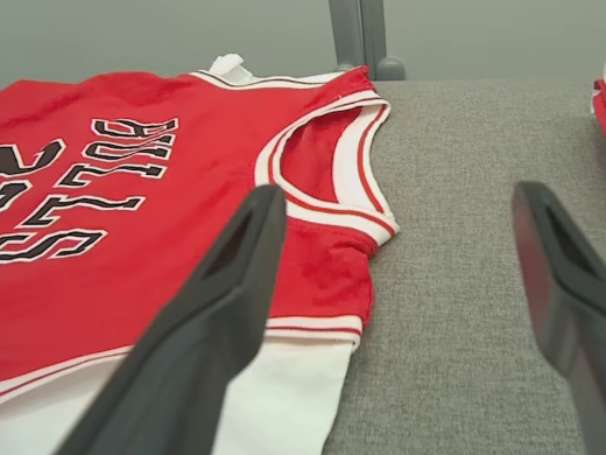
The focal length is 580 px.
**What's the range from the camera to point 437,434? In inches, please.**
The camera is 8.4 inches from point 437,434.

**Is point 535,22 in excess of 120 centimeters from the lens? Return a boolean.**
false

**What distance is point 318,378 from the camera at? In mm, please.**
About 227 millimeters.

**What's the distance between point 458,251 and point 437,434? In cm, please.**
Roughly 9.2 centimeters in a straight line.

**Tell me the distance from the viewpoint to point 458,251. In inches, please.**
Roughly 10.9 inches.

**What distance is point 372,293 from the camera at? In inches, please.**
Roughly 10.2 inches.

